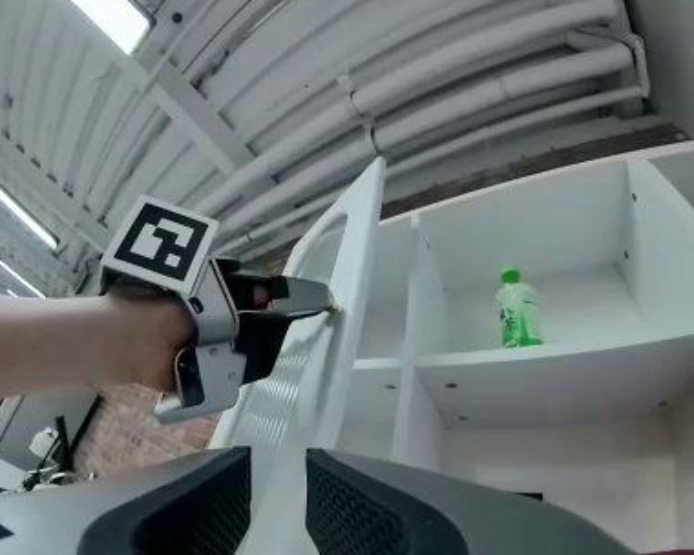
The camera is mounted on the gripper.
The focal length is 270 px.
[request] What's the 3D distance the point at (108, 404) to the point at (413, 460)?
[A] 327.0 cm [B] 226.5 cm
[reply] B
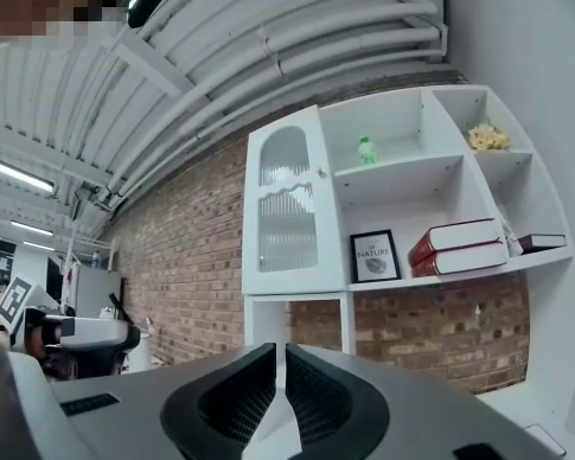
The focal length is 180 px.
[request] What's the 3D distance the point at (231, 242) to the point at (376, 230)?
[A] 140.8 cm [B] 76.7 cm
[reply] B
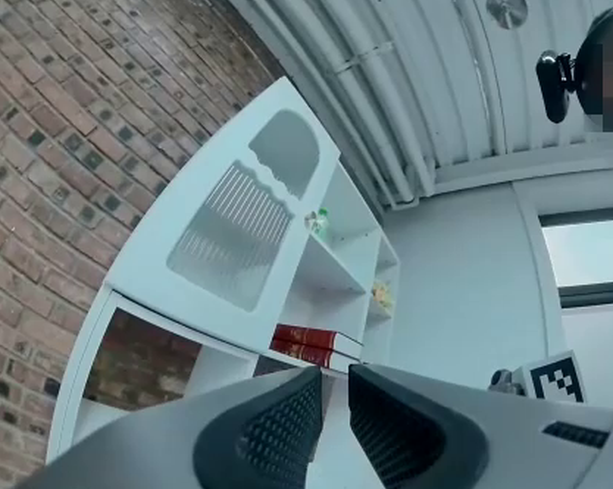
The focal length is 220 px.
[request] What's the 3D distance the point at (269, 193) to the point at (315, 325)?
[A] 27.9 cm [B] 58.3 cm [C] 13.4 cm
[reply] B
